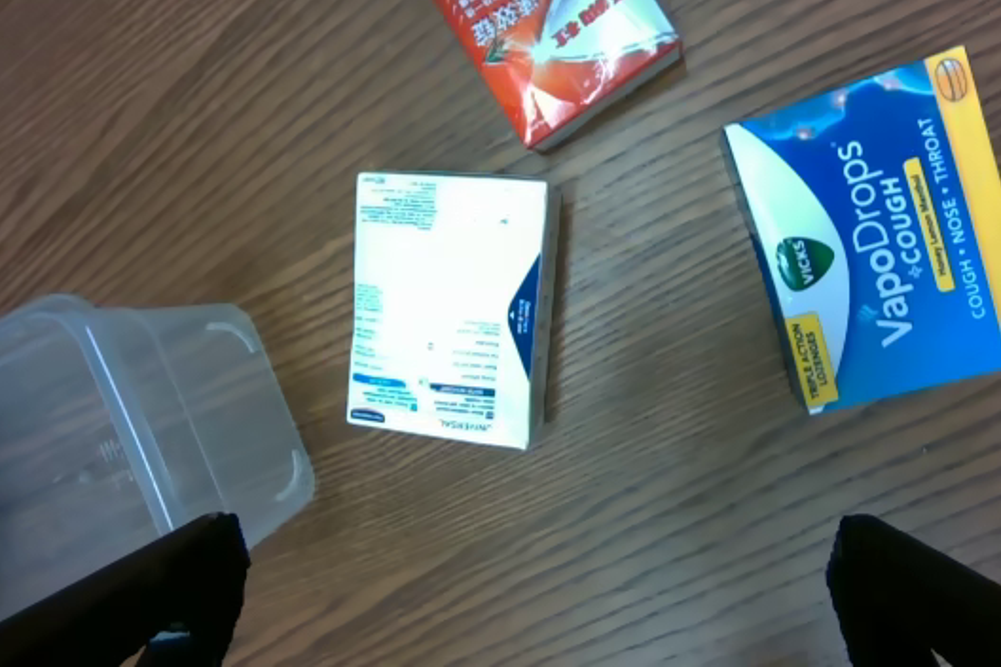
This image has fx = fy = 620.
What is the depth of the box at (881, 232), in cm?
22.1
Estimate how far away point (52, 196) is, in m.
0.340
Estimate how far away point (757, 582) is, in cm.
26.9
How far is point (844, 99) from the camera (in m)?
0.216
